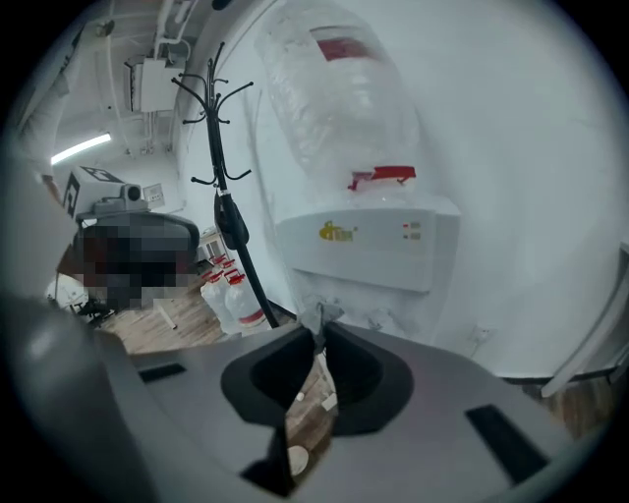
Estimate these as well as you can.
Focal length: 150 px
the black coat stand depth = 50.0 centimeters.
